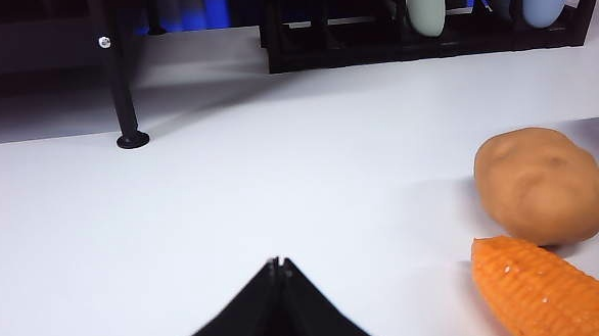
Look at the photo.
<question>A point one quarter of the way from the potato located at <538, 183> toward the black shelf leg located at <124, 88> lies on which side of the potato located at <538, 183>, left or right?</question>
<answer>left</answer>
<question>After rotating the photo 90 degrees clockwise, is the black shelf leg located at <124, 88> lower or higher than the potato located at <538, 183>?</question>
<answer>higher</answer>
<question>If the camera's view of one object were obstructed by the other after lining them up, which would be doing the obstructing, the black shelf leg located at <124, 88> or the potato located at <538, 183>?</question>
<answer>the potato</answer>
<question>If the camera focused exactly on the corn located at <548, 307>, would the black shelf leg located at <124, 88> be blurred because it lies in front of the focus or behind the focus?</question>
<answer>behind the focus</answer>
